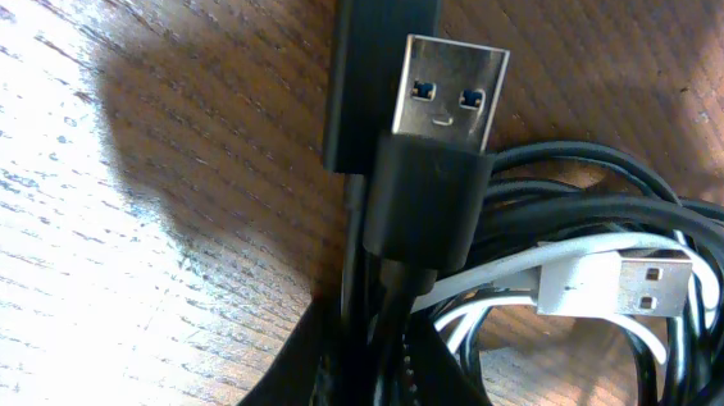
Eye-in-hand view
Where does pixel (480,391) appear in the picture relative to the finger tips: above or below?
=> Below
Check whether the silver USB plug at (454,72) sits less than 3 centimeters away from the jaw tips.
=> No
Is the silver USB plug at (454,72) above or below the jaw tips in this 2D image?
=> Above
